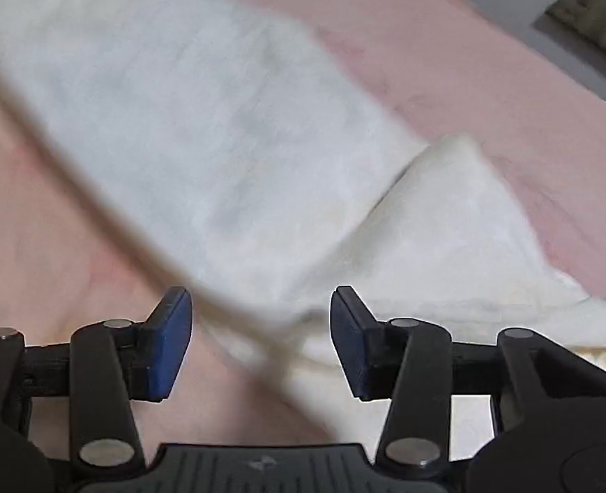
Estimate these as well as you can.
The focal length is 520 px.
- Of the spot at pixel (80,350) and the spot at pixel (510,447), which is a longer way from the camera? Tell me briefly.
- The spot at pixel (80,350), it's more distant.
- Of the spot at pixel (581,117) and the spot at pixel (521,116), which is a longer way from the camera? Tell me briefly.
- The spot at pixel (581,117), it's more distant.
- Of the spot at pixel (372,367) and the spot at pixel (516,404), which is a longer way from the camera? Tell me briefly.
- The spot at pixel (372,367), it's more distant.
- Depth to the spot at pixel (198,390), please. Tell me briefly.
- Close to 18.3 cm.
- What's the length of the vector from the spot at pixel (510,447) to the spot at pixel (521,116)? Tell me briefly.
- Around 51.3 cm.
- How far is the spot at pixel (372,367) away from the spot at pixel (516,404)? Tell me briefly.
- ~3.7 cm
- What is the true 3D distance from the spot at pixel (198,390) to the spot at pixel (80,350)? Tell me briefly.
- roughly 10.1 cm
